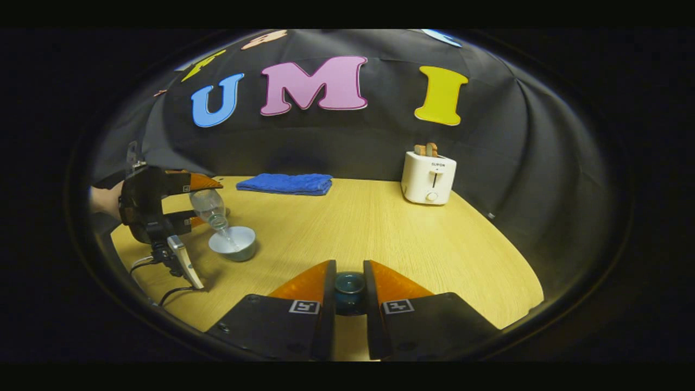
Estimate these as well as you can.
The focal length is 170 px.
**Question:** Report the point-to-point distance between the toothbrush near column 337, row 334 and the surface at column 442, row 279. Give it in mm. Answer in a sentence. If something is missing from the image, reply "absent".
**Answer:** absent

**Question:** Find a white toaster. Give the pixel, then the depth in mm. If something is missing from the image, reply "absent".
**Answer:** column 429, row 176, 377mm

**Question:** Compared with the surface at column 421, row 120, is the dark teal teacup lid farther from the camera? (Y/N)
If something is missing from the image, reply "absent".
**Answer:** N.

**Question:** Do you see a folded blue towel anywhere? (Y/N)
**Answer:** Y.

